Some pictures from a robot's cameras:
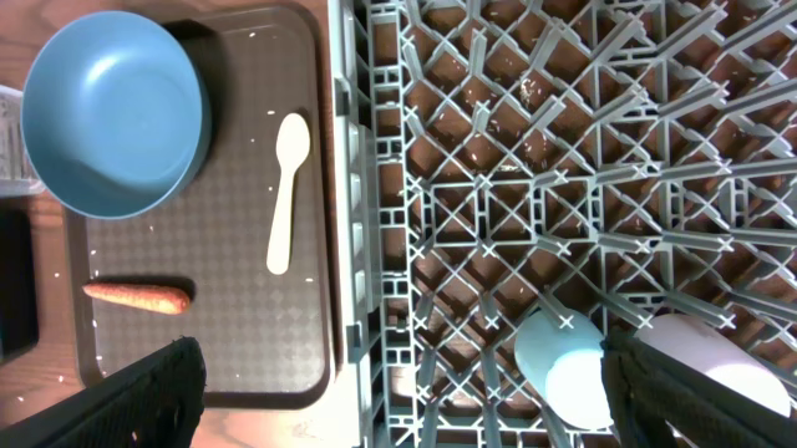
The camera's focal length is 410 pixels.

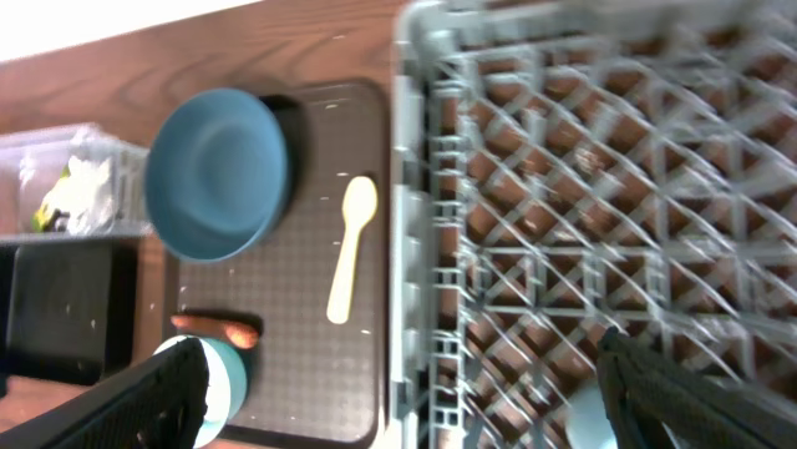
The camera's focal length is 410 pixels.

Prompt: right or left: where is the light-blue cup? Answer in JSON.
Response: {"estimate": "left"}

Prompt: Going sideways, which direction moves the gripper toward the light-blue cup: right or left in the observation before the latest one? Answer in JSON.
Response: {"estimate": "right"}

